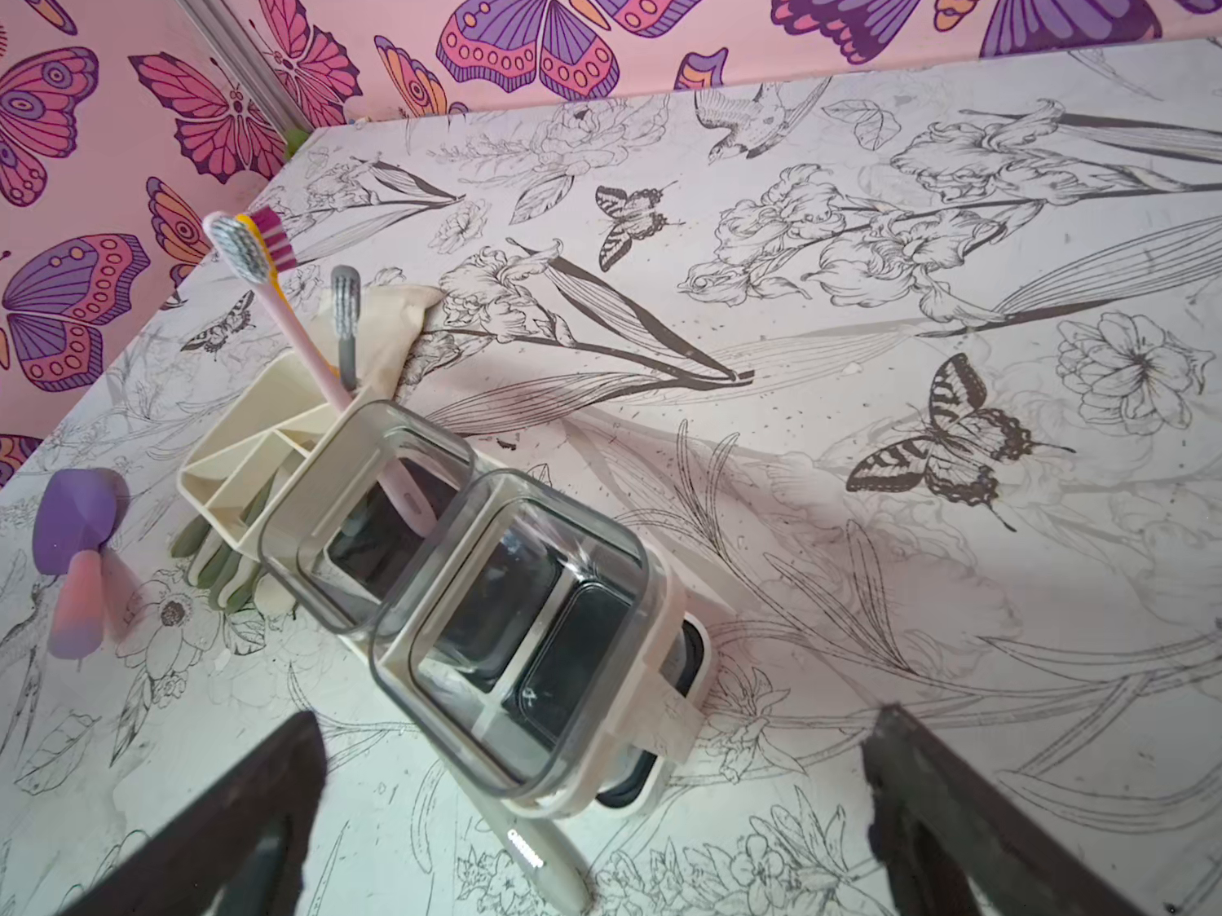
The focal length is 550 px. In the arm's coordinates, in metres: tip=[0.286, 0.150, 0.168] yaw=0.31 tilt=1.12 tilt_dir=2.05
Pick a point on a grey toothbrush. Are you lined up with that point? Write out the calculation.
Grey toothbrush: pixel (345, 314)
Where the gripper would land, going straight down: (730, 811)
Gap right in the image ≈ -0.103 m
Gap up in the image ≈ 0.140 m
Image right, in the arm's axes = (cos(yaw), sin(yaw)) = (cos(0.31), sin(0.31)) = (0.952, 0.305)
Image up, in the arm's axes = (-sin(yaw), cos(yaw)) = (-0.305, 0.952)
Move = gap right × image right + gap up × image up = -0.103 × (0.952, 0.305) + 0.140 × (-0.305, 0.952) = (-0.141, 0.102) m
Goal = tip + move = (0.286, 0.150) + (-0.141, 0.102) = (0.145, 0.252) m
Length of the move = √((-0.141)² + 0.102²) = 0.174 m
Lined up (within 0.02 m)? 0.174 ≥ 0.02, so no
